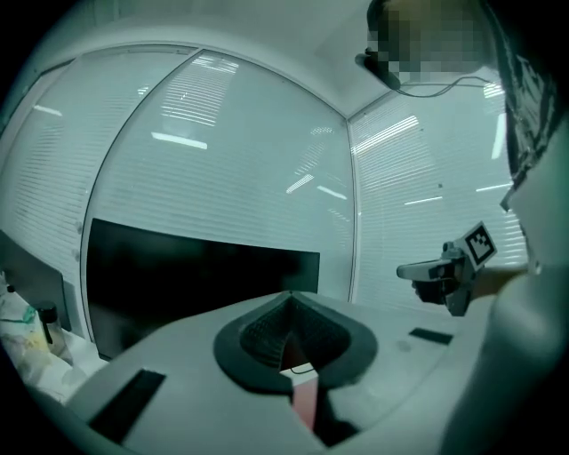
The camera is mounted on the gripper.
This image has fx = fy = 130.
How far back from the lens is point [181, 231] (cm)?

37.0 cm

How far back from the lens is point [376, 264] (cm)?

65.0 cm

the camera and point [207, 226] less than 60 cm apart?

yes

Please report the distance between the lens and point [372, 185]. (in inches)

29.3 in

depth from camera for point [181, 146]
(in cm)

37.7 cm

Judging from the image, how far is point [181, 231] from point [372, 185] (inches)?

39.3 in

